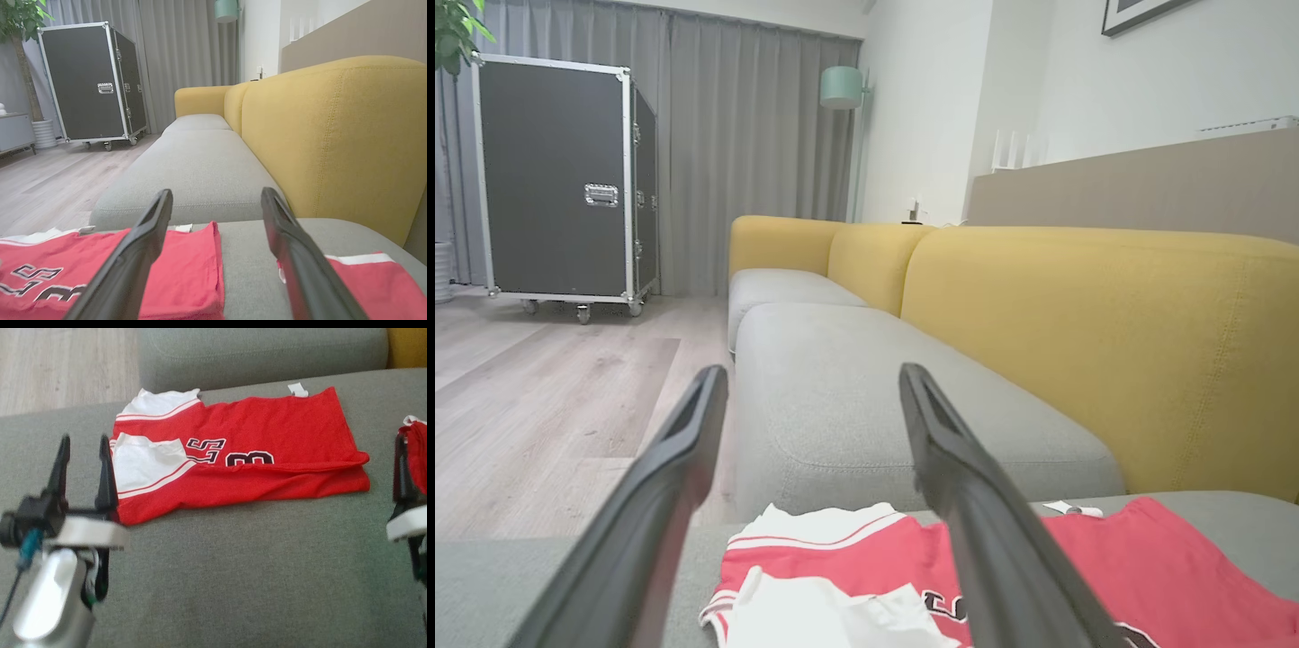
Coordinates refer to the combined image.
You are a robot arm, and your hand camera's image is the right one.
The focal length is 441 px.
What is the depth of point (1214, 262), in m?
0.62
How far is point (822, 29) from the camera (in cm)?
317.2
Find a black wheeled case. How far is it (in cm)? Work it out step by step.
Location: (559, 180)
Opposite edges: (553, 301), (576, 62)
Size in pixels = √((576 − 553)² + (301 − 62)²) = 240 px
Real size ≈ 117.4 cm
Depth = focal length × real size ÷ size in pixels = 441 × 117.4 ÷ 240 = 215.7 cm
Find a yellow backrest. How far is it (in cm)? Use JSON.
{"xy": [1134, 342], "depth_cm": 70.2}
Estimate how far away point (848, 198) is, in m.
3.54
